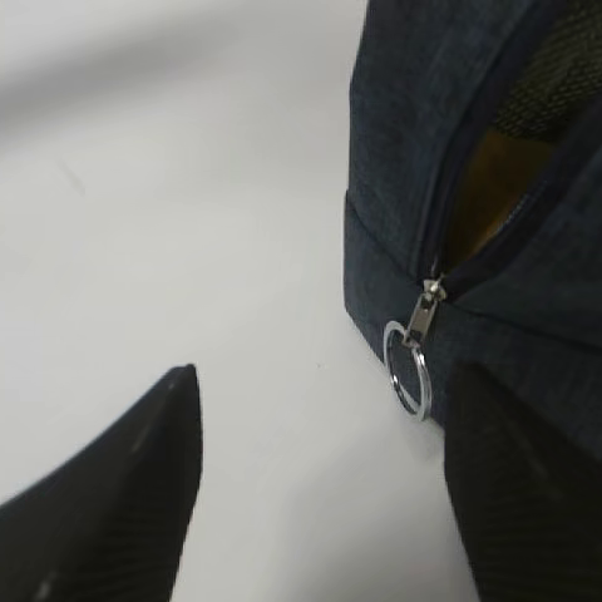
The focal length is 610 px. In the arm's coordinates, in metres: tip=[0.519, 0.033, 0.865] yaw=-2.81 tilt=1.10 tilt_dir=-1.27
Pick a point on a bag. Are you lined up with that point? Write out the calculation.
Bag: at (536, 200)
Going straight down, the gripper lands at: (296, 559)
Offset right in the picture ≈ 0.034 m
Offset up in the picture ≈ 0.022 m
Picture right, in the arm's axes = (cos(yaw), sin(yaw)) = (cos(-2.81), sin(-2.81)) = (-0.946, -0.326)
Picture up, in the arm's axes = (-sin(yaw), cos(yaw)) = (0.326, -0.946)
Move = offset right × picture right + offset up × picture up = 0.034 × (-0.946, -0.326) + 0.022 × (0.326, -0.946) = (-0.025, -0.032) m
New position = tip + move = (0.519, 0.033) + (-0.025, -0.032) = (0.494, 0.001) m
Distance to move = √((-0.025)² + (-0.032)²) = 0.041 m
Lined up (within 0.02 m)? 0.041 ≥ 0.02, so no
